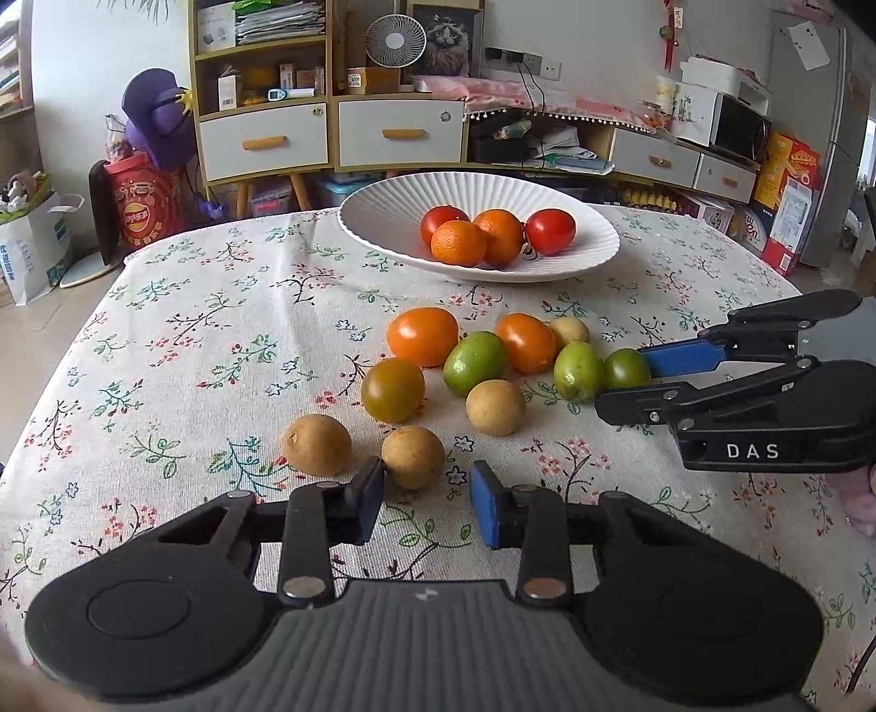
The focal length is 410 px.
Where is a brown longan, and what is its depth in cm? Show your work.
Location: (411, 457)
Opposite edges: (400, 428), (429, 485)
Apparent size = √((429 − 400)² + (485 − 428)²) = 64 px
Physical size ≈ 2.4 cm
Distance = focal length × physical size / apparent size = 410 × 2.4 / 64 = 15.4 cm
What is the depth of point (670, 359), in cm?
18.9
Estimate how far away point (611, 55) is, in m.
1.097
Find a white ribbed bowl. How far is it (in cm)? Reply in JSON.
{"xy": [384, 218], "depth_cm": 30.1}
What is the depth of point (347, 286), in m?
0.268
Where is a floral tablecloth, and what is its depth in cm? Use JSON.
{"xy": [180, 350], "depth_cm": 22.0}
